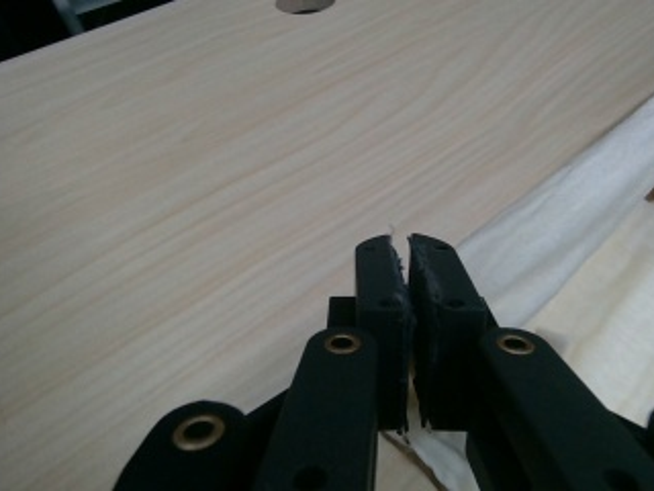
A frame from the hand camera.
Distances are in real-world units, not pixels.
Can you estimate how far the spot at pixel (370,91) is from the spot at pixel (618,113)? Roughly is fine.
approx 15 cm
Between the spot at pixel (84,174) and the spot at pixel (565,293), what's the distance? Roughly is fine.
Around 25 cm, point to point.
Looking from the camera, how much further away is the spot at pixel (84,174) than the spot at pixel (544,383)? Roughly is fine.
It's 19 cm farther away.
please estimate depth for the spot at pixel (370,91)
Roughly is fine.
About 28 cm.
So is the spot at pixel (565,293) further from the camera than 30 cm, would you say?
no
